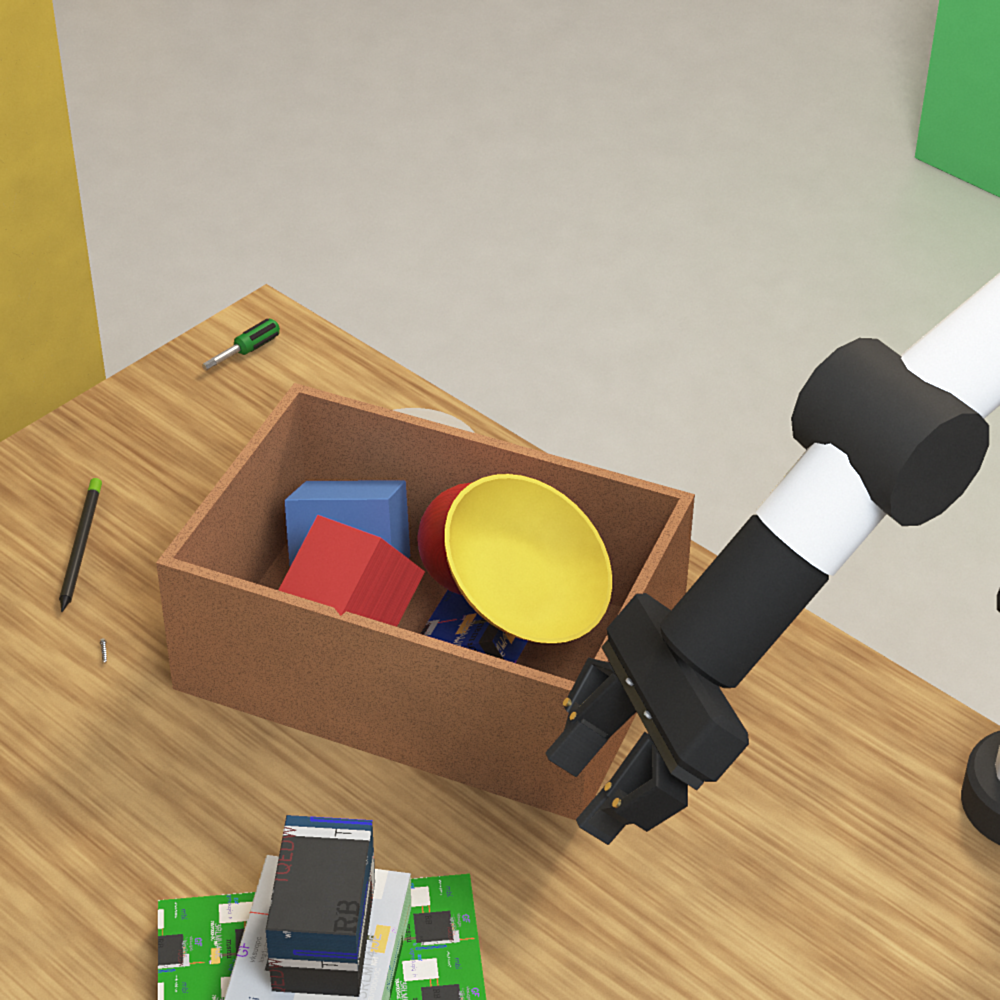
Prompt: Along the optical axis, what's the offset from the box at [321, 906] to the screwdriver at [248, 341]?
Response: 0.54 m

Prompt: From the camera's point of view, which is nearer: pixel [258, 633] or pixel [700, 10]?
Response: Pixel [258, 633]

Prompt: How far is the bowl at [527, 559] from me, looking through this camera?
Response: 1.48 m

Prompt: distance camera the cube at [352, 572]
Response: 1.42 m

Prompt: What distance separates the screwdriver at [248, 341] from the bowl at [527, 559]?
Response: 0.41 m

Prompt: Depth to pixel [404, 430], please.
Response: 1.56 m

Prompt: Where along the depth axis is pixel [180, 813], counting from the camera?
Response: 1.45 m

